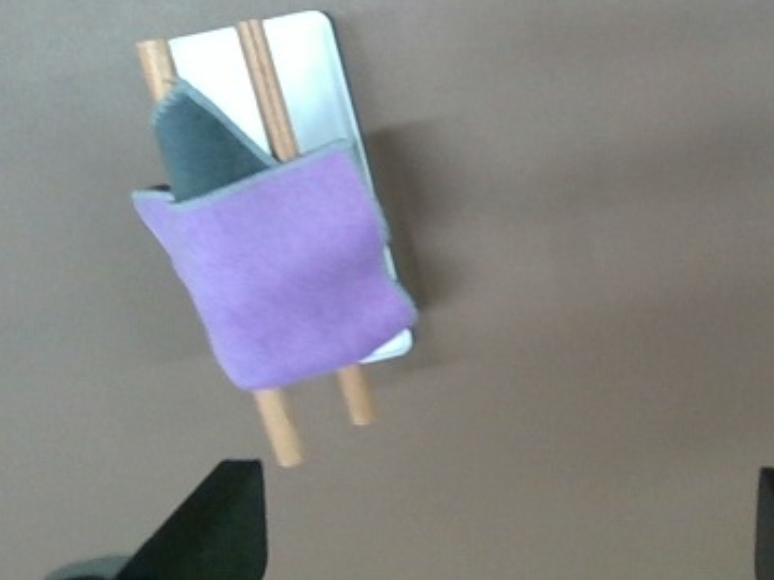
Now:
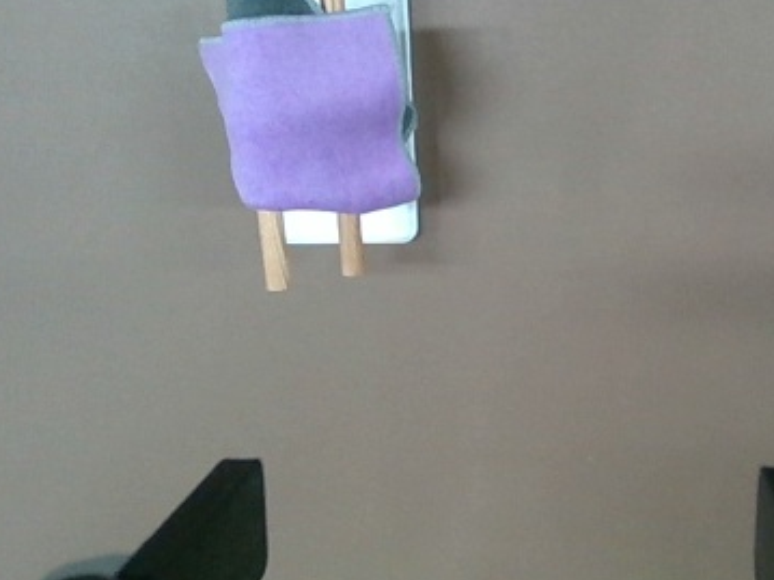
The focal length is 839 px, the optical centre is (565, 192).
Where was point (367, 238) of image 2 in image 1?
[367, 364]
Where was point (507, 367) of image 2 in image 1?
[530, 450]
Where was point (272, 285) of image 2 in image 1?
[286, 461]
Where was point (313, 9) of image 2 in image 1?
[266, 163]
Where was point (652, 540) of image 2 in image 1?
[703, 578]
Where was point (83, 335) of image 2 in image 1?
[72, 519]
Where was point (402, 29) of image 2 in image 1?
[352, 136]
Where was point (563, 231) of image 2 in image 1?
[562, 306]
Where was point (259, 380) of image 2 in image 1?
[275, 520]
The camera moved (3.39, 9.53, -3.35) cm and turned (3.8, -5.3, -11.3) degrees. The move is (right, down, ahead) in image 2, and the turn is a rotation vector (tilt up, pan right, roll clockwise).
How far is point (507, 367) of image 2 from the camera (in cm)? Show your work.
Same point in image 1: (530, 450)
Lens distortion: small
Without the rotation = (530, 450) rotated by (-3.8, 5.3, 11.3) degrees = (551, 507)
Parallax in y = 507 - 367 = 140 px
Pixels from centre = 507 - 192 = 315 px
Depth = (focal length · move down - pixels from centre · move ahead) / parallax = (839 · 9.53 - 315 · (-3.35)) / 140 = (7995.67 - (-1055.25)) / 140 = 9050.92 / 140 = 64.6 cm
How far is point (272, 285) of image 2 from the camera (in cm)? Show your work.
Same point in image 1: (286, 461)
Lens distortion: small
Without the rotation = (286, 461) rotated by (-3.8, 5.3, 11.3) degrees = (313, 462)
Parallax in y = 462 - 285 = 177 px
Pixels from centre = 462 - 192 = 270 px
Depth = (focal length · move down - pixels from centre · move ahead) / parallax = (839 · 9.53 - 270 · (-3.35)) / 177 = (7995.67 - (-904.5)) / 177 = 8900.17 / 177 = 50.3 cm
